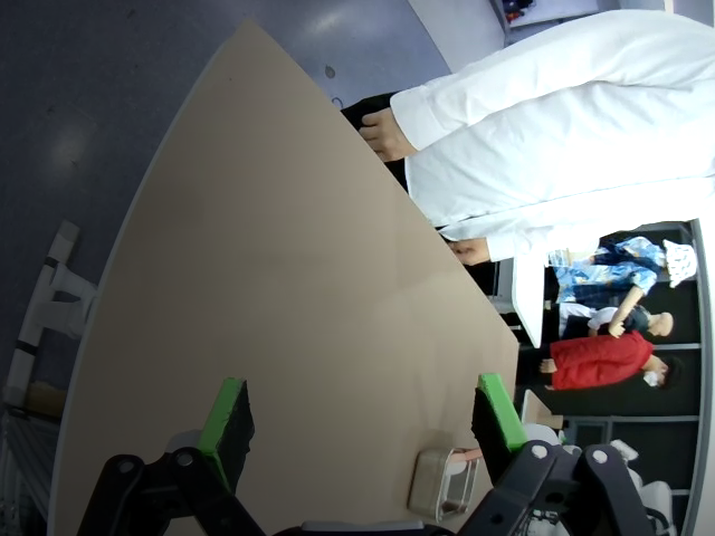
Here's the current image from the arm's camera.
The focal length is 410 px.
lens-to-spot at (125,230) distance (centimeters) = 25.1
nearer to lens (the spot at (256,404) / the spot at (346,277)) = spot at (256,404)
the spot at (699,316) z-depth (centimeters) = 345.3
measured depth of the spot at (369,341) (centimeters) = 49.7
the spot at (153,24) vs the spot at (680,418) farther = spot at (680,418)
